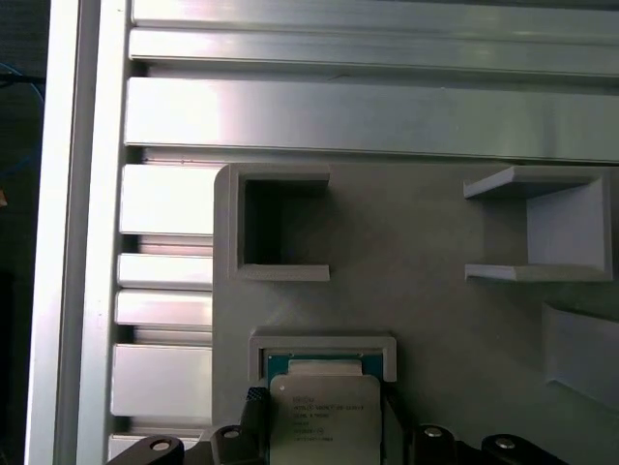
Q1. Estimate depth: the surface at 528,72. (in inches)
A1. 6.8 inches

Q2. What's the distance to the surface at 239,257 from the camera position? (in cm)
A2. 12.3 centimetres

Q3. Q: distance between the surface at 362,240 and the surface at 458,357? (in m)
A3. 0.065 metres

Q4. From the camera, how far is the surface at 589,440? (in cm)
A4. 16.2 centimetres

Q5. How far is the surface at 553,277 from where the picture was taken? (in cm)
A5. 12.4 centimetres

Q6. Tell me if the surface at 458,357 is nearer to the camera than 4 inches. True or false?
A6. False

